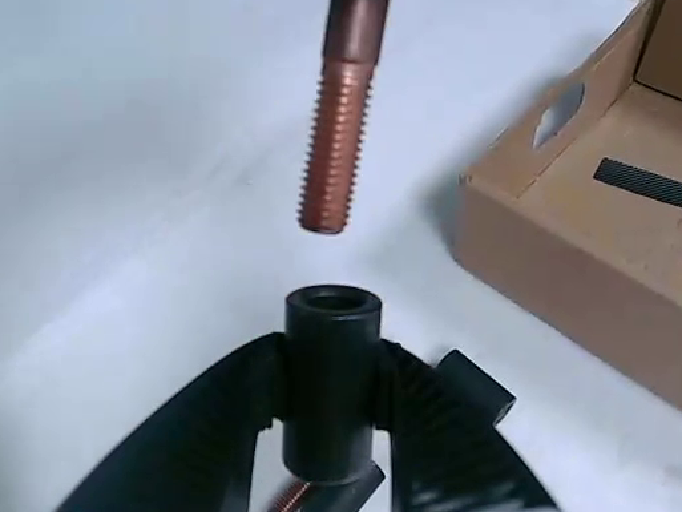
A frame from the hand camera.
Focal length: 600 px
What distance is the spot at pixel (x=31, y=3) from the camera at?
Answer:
49.5 centimetres
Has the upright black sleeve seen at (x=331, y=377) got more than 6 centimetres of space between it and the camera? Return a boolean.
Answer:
true
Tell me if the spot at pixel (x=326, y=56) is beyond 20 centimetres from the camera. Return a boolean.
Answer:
false
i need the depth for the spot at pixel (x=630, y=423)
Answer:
25.7 centimetres
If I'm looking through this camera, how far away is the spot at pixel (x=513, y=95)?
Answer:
38.3 centimetres
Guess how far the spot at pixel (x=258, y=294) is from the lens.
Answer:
31.6 centimetres
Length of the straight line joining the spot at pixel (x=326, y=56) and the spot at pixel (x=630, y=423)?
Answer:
22.4 centimetres
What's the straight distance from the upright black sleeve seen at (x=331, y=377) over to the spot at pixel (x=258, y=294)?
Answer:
19.5 centimetres
